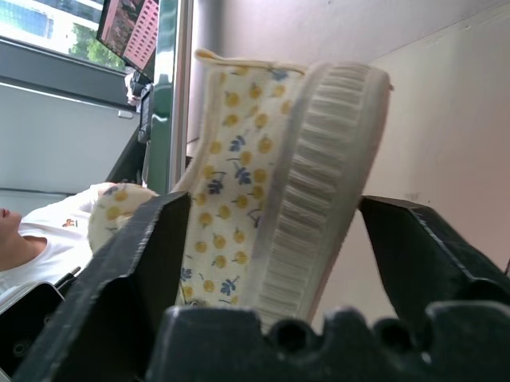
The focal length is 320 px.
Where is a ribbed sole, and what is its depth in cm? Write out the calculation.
Position in the image: (337, 121)
Edges: (273, 182), (355, 208)
Size in pixels = √((355 - 273)² + (208 - 182)²) = 86 px
Real size ≈ 2.6 cm
Depth = focal length · real size / size in pixels = 320 · 2.6 / 86 = 9.7 cm
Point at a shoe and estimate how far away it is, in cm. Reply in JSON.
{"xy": [275, 177], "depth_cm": 9.8}
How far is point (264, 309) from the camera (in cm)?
10.7
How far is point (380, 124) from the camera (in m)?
0.092
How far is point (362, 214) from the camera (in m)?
0.108
